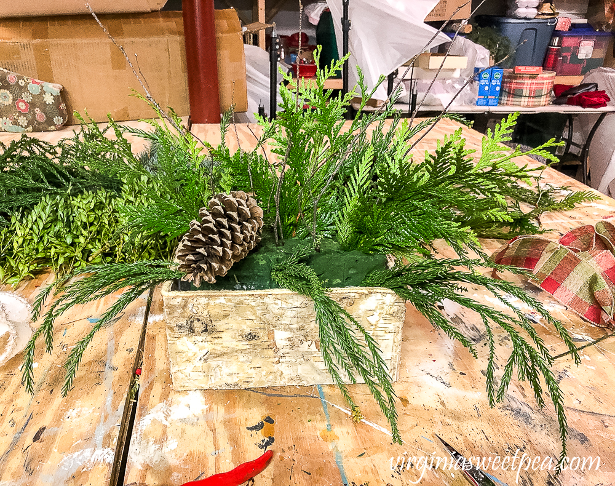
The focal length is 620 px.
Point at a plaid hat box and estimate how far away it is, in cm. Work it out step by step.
Position in the image: (527, 88)
Opposite edges: (500, 91), (552, 87)
Span in the image = sqrt((552 - 500)**2 + (91 - 87)**2) = 52 px
Physical span ~ 22.6 cm
Distance = focal length * physical span / span in the image = 620 * 22.6 / 52 = 269.5 cm
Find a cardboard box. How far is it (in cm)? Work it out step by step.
Position in the image: (231, 61)
Opposite edges: (226, 10), (235, 111)
Span in the image = sqrt((235 - 226)**2 + (111 - 10)**2) = 101 px
Physical span ~ 28.1 cm
Distance = focal length * physical span / span in the image = 620 * 28.1 / 101 = 172.5 cm
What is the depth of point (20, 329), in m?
0.844
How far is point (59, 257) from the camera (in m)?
0.952
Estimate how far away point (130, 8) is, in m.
1.626
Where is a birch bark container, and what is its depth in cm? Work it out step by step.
Position in the image: (267, 335)
Opposite edges: (169, 342), (401, 324)
Span in the image = sqrt((401 - 169)**2 + (342 - 324)**2) = 233 px
Physical span ~ 27.7 cm
Distance = focal length * physical span / span in the image = 620 * 27.7 / 233 = 73.7 cm
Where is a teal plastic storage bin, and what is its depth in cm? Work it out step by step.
Position in the image: (521, 34)
Opposite edges: (476, 17), (546, 48)
Span in the image = sqrt((546 - 476)**2 + (48 - 17)**2) = 77 px
Physical span ~ 34.9 cm
Distance = focal length * physical span / span in the image = 620 * 34.9 / 77 = 281.0 cm
